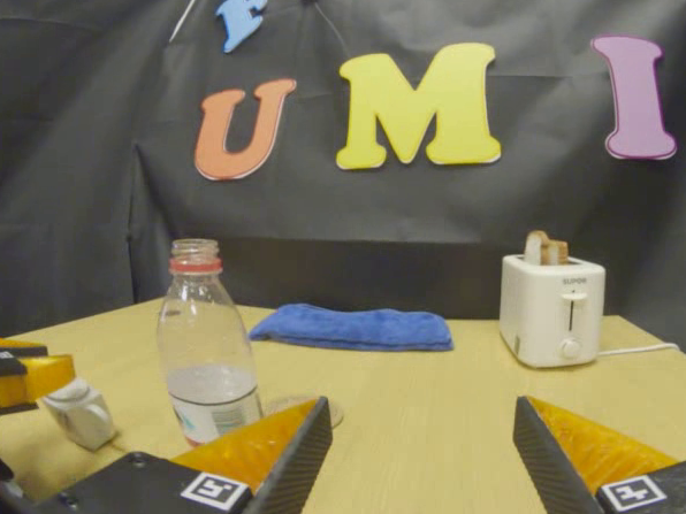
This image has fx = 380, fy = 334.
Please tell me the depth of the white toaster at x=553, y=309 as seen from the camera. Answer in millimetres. 402 millimeters.
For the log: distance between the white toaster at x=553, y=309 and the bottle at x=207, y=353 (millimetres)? 389 millimeters.
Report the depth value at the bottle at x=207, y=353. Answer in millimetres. 187 millimeters.
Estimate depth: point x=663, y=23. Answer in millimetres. 392 millimeters.
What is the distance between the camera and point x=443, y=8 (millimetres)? 663 millimeters.
